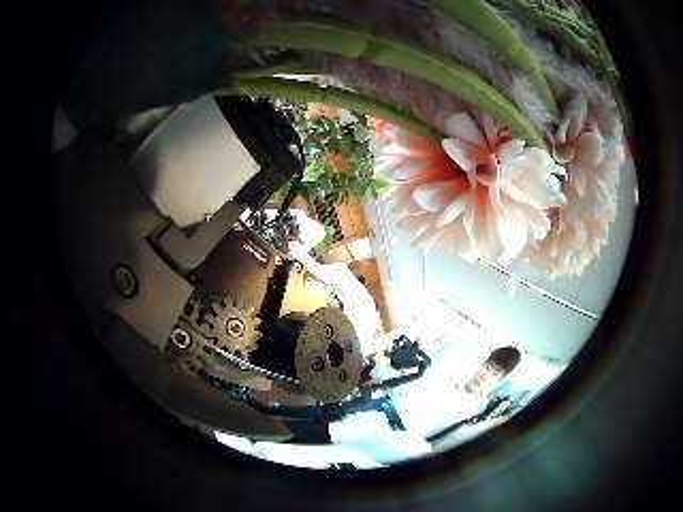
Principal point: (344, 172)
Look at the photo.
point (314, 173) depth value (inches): 45.4
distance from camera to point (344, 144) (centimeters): 176.9
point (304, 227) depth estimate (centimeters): 48.4
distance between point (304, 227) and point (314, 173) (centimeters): 69.3
